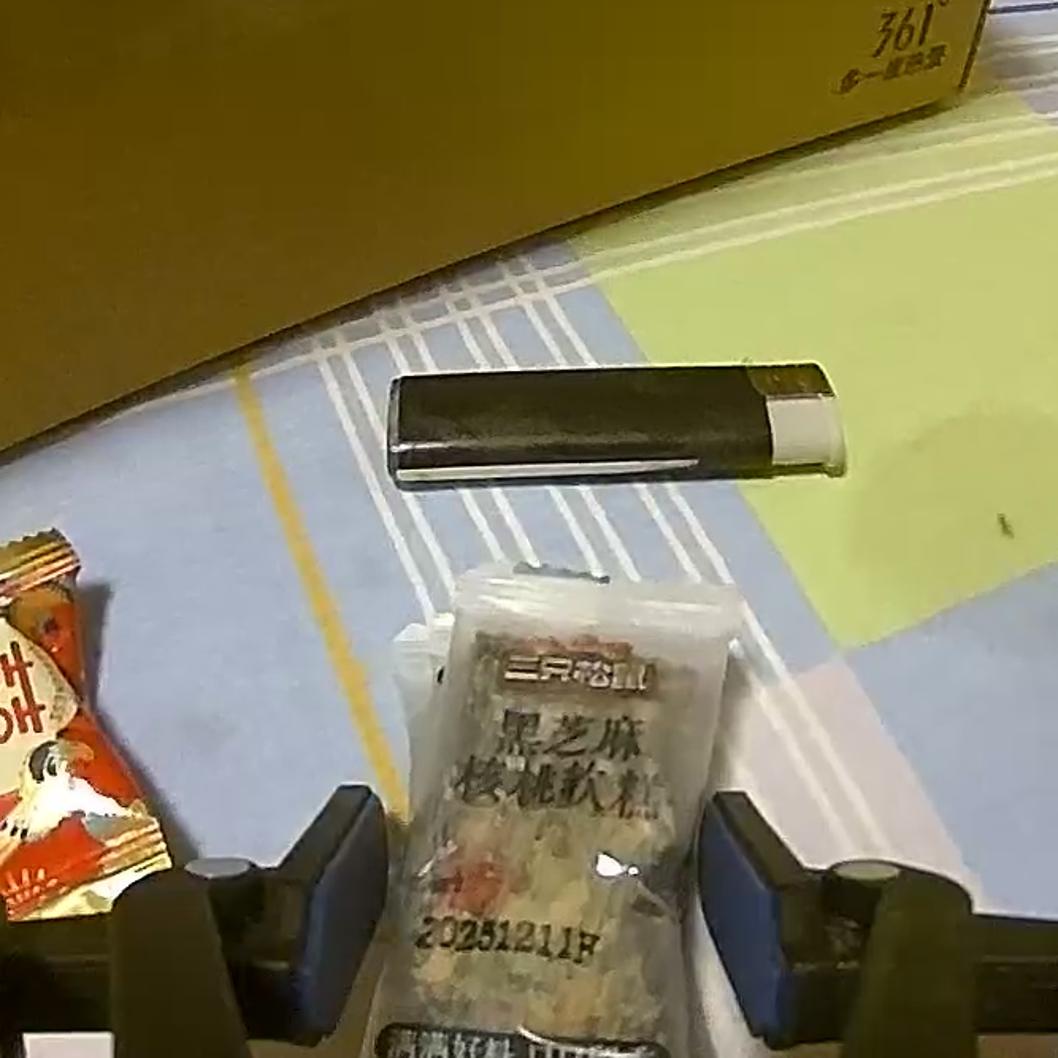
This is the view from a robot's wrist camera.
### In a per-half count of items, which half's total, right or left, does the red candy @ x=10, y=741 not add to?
Right.

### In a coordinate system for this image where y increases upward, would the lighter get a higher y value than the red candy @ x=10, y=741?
Yes.

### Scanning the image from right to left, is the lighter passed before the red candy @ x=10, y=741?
Yes.

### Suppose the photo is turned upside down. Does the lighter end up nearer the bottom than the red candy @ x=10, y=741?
Yes.

